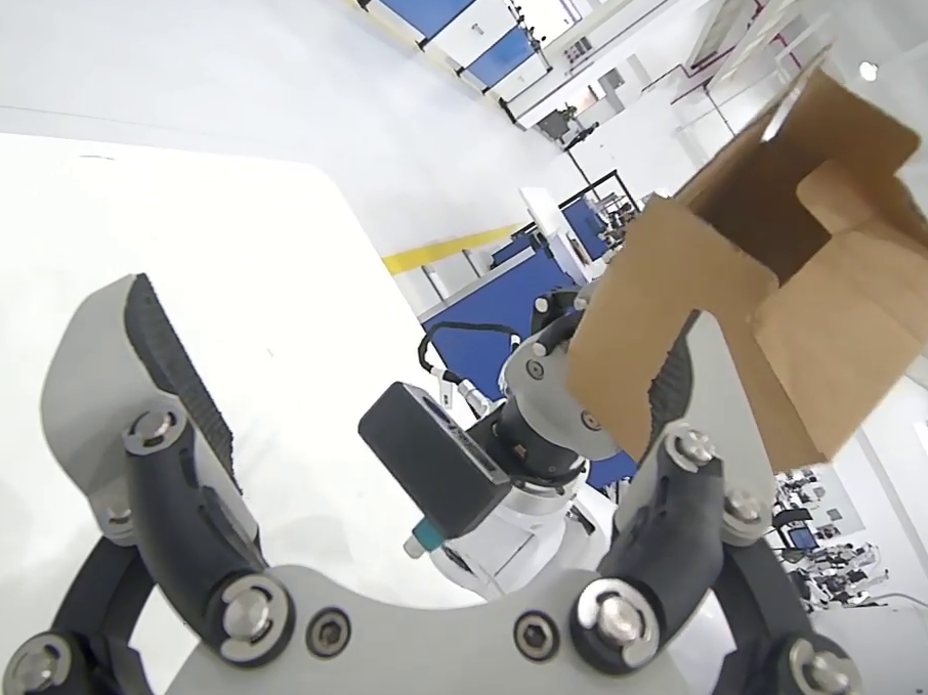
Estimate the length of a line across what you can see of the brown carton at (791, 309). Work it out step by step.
Actual size ≈ 8.2 cm
Endpoints: (661, 199), (887, 390)
Apparent size = √((887 - 661)² + (390 - 199)²) = 296 px
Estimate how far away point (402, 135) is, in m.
3.40
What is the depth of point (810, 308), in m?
0.14
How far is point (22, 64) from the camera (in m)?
1.23
